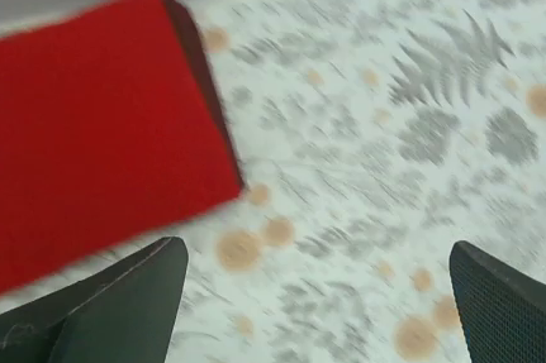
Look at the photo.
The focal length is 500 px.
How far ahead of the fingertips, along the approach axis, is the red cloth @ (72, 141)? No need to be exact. around 22 cm
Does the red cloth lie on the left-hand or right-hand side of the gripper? left
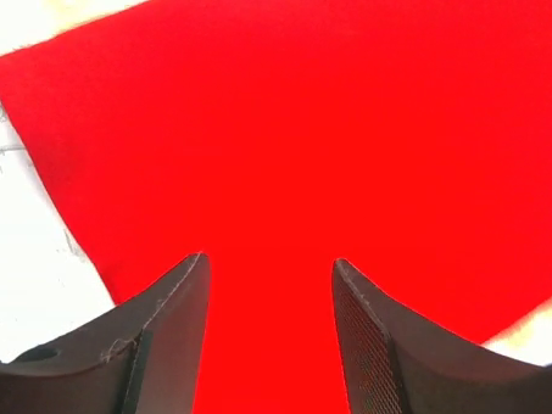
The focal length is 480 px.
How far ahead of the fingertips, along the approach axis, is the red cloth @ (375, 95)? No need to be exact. around 17 cm
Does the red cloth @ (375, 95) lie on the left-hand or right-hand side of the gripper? right
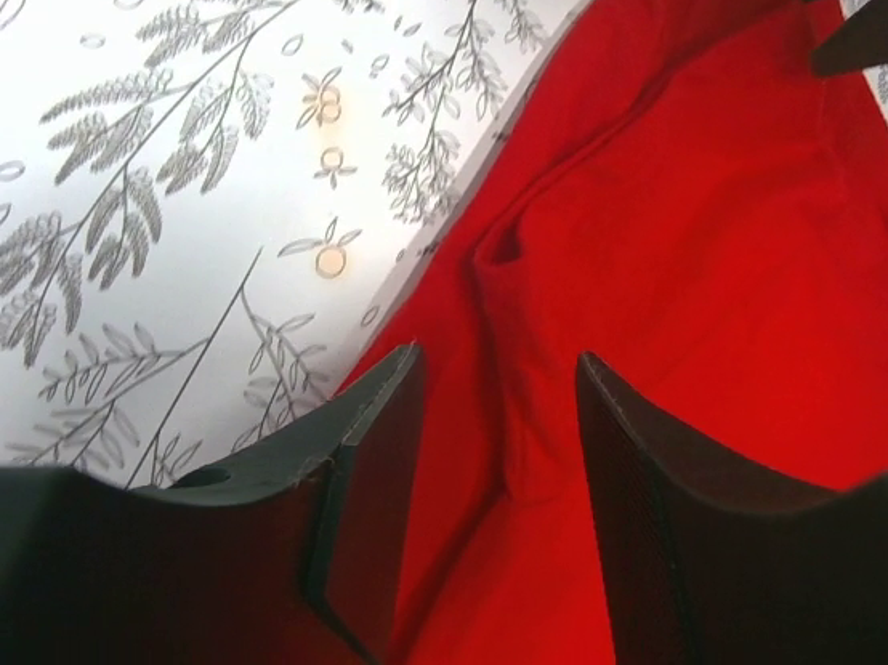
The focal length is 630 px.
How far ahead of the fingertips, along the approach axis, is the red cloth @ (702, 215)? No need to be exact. around 8 cm
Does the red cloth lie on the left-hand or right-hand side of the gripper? right
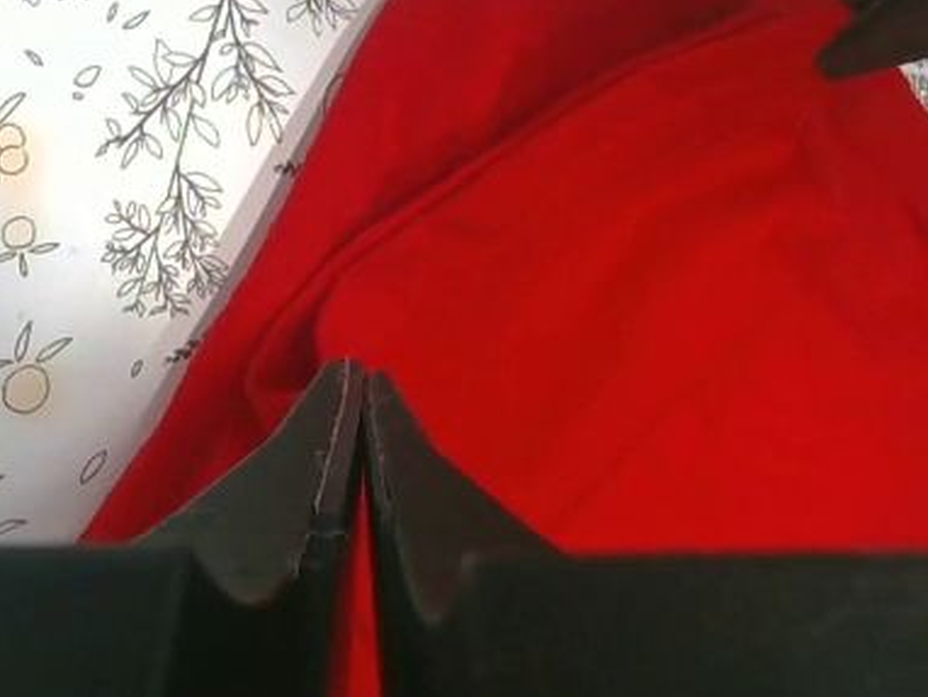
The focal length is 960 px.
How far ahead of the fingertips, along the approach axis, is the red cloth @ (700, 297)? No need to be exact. around 6 cm
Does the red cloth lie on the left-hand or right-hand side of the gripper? right
